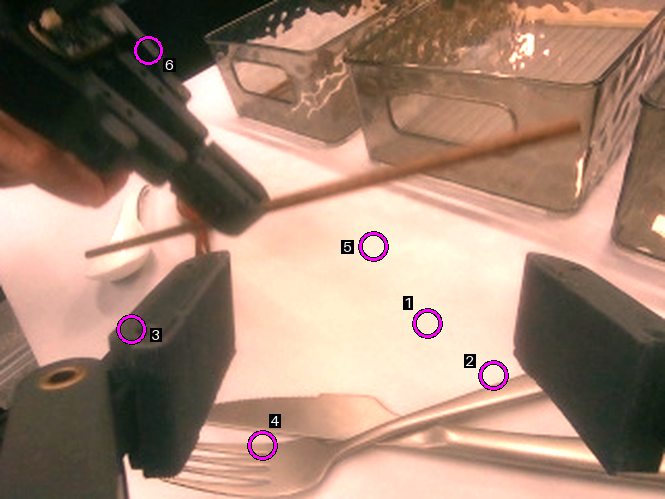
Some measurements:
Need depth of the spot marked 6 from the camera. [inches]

8.1 in

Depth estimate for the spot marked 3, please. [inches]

2.7 in

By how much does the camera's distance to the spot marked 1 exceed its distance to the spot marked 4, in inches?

1.2 in

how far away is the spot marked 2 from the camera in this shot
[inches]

7.6 in

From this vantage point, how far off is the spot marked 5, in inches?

10.6 in

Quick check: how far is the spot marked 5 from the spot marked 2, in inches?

4.1 in

